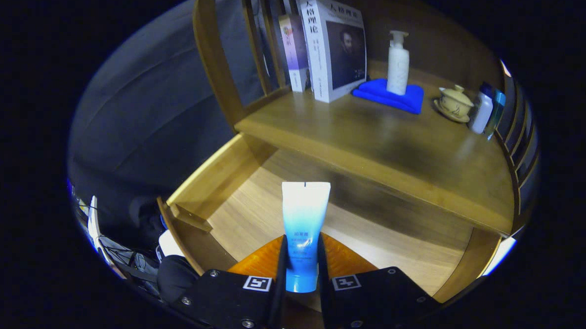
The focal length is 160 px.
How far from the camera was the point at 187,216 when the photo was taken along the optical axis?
209 millimetres

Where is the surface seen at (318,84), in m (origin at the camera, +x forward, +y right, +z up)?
(0.246, 0.042, 0.161)

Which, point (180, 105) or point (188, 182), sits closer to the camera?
point (188, 182)

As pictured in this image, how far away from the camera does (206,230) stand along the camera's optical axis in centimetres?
23.6

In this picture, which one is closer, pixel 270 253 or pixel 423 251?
pixel 270 253

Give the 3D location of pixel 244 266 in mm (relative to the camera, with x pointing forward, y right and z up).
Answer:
(78, -32, -72)

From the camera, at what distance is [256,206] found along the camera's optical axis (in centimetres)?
26.9

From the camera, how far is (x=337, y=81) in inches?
9.58

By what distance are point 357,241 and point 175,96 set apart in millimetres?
841

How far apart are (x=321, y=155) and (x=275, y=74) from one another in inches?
9.06

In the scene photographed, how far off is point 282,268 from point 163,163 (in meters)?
0.682

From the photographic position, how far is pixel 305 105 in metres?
0.266

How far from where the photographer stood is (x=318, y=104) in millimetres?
262

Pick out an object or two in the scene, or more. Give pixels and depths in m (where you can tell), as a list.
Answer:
- countertop (375,137): 0.182 m
- blue tube (304,221): 0.123 m
- books (333,49)
- open drawer (257,201): 0.275 m

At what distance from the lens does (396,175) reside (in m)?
0.139

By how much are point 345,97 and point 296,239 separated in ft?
0.925

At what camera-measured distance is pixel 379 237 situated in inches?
7.59

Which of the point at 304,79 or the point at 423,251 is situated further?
the point at 304,79
